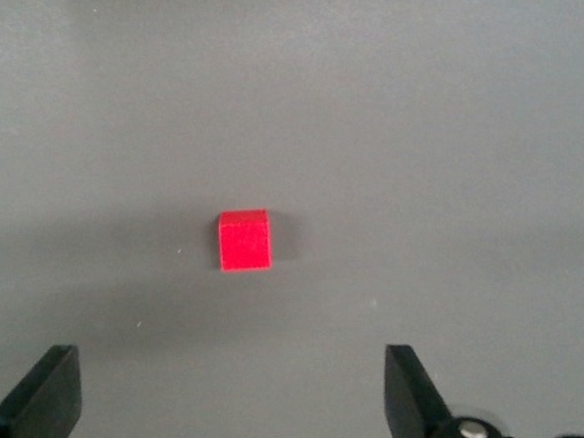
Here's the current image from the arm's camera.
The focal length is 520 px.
Q1. Let me know whether the red cube at pixel <245, 241> is farther from the camera than 0.9 metres.
A1. No.

Q2. How far into the scene is the point at <20, 71>, counting from the camera? In m, please. Number only.
A2. 0.354

Q3. does the point at <219, 434> sit further than 0.9 metres away from the lens
A3. No.

Q4. How much distance separates the camera from the point at <164, 246>? In m, please. Number only.
A4. 0.398

Q5. Say the depth of the point at <277, 239>. In m, please. Number only.
A5. 0.405

Q6. Could you estimate how far the point at <355, 199> is from the camera? In m, please. Number only.
A6. 0.404

